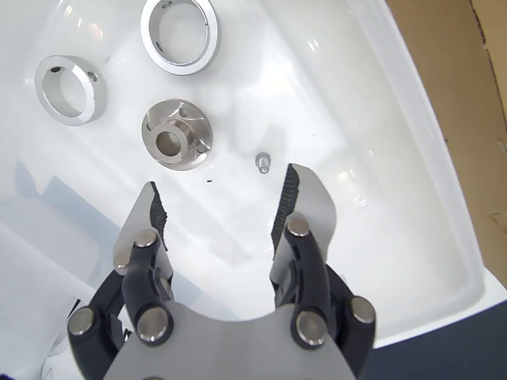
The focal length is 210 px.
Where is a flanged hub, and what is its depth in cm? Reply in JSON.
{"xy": [192, 128], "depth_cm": 15.4}
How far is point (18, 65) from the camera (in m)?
0.155
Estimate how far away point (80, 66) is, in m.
0.141
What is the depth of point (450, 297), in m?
0.236
